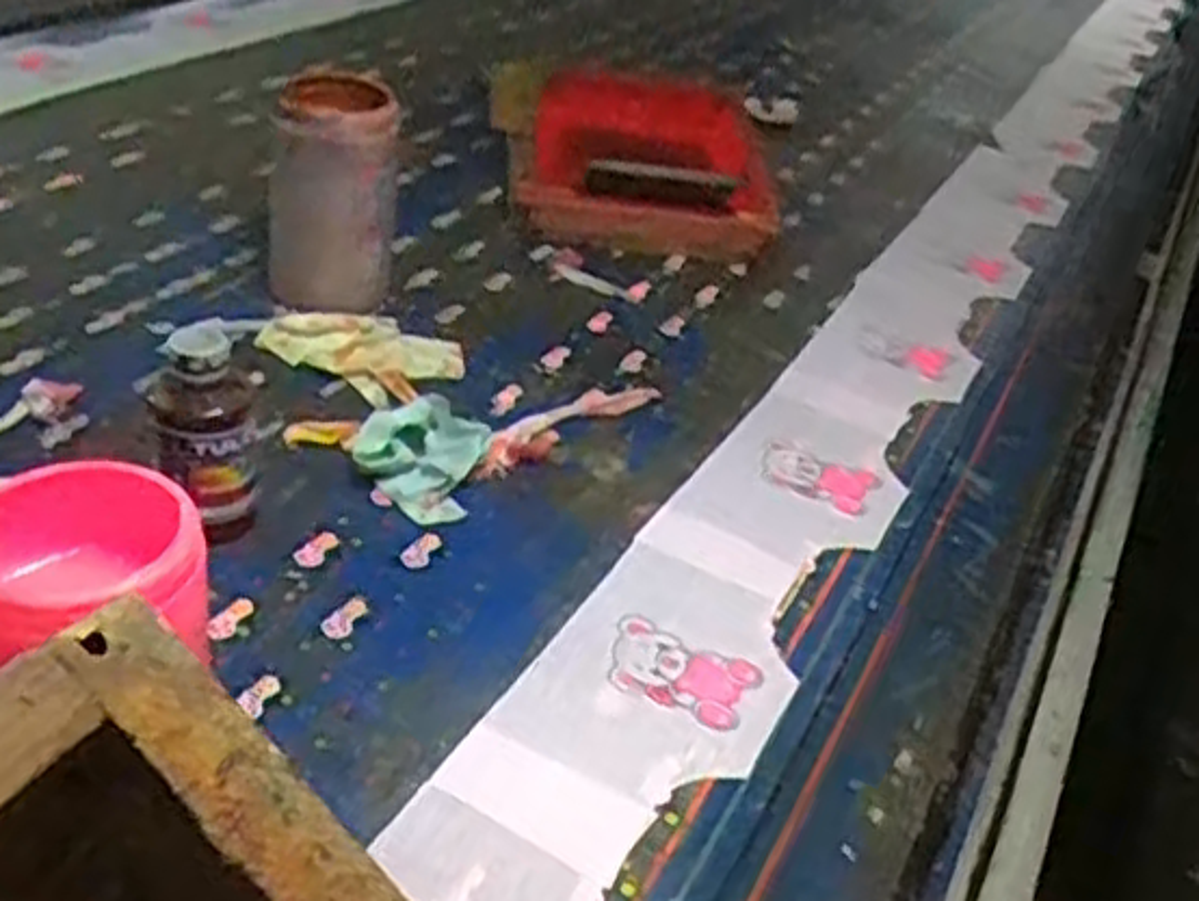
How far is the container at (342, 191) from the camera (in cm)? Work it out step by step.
Endpoints: (339, 69), (325, 312)
Actual span: about 19.5 cm
Apparent span = sqrt((339 - 325)^2 + (312 - 69)^2) = 243 px
Focal length: about 1240 px
Distance = focal length * actual span / apparent span = 1240 * 19.5 / 243 = 99.5 cm
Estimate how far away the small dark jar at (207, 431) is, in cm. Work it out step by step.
Endpoints: (212, 319), (212, 542)
Actual span: about 13.2 cm
Apparent span = 542 - 319 = 223 px
Distance = focal length * actual span / apparent span = 1240 * 13.2 / 223 = 73.4 cm
